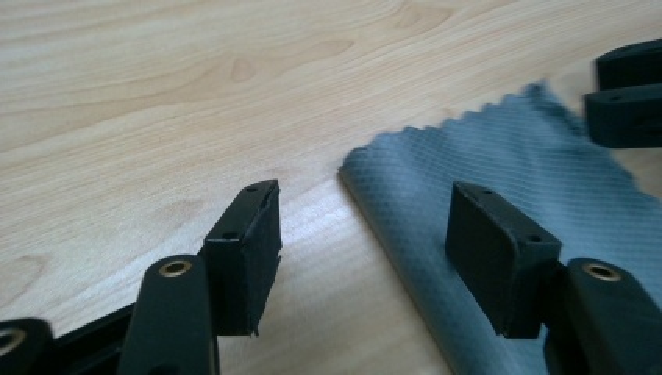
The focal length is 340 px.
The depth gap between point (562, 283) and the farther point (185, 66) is nine centimetres.
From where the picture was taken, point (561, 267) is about seven centimetres away.
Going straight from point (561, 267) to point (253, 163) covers ten centimetres.
